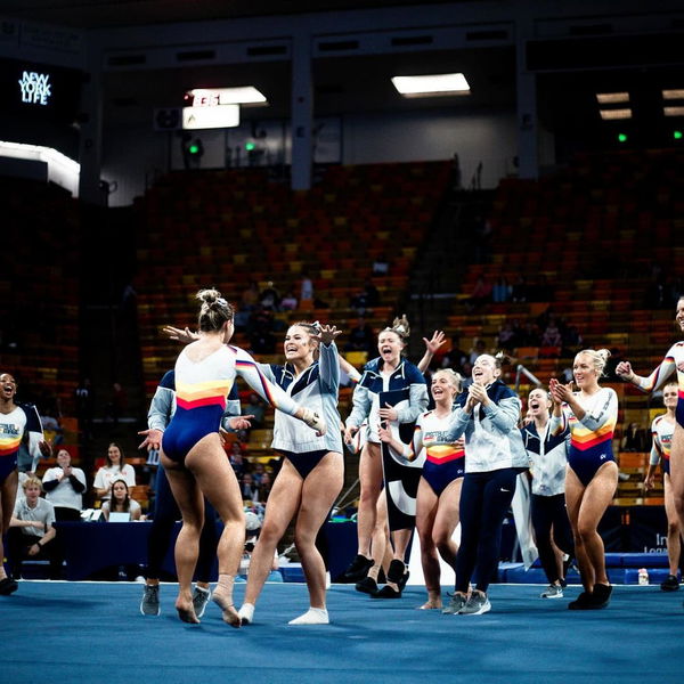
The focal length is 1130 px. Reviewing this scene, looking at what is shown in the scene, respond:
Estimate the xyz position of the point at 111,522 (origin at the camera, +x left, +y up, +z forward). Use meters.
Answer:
(2.32, -1.81, 11.30)

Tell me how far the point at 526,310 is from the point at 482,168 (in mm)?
10113

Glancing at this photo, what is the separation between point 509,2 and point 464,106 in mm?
5210

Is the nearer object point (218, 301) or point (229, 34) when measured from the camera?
point (218, 301)

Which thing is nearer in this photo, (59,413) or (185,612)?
(185,612)

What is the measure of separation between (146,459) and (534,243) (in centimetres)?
887

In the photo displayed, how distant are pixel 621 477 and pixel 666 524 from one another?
2381mm

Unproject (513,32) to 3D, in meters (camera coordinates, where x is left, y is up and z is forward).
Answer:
(-3.68, 6.63, 24.14)

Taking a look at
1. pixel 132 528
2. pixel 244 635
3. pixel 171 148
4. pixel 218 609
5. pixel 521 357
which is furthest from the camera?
pixel 171 148

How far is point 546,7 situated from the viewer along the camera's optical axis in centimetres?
2386

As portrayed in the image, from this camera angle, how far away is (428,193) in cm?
2533

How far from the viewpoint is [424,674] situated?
14.8 ft

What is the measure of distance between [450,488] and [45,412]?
12.3 metres

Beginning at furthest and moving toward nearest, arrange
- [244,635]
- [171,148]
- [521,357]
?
[171,148] → [521,357] → [244,635]

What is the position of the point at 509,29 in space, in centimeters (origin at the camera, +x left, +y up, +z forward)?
(-359, 672, 2419)

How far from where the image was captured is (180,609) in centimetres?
635

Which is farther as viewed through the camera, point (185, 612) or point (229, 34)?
point (229, 34)

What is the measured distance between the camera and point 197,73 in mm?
26234

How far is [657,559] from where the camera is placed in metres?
11.4

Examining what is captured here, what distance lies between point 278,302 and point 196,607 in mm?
14903

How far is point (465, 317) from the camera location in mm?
20094

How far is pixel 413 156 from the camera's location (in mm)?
29656

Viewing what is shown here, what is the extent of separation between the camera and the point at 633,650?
527 cm
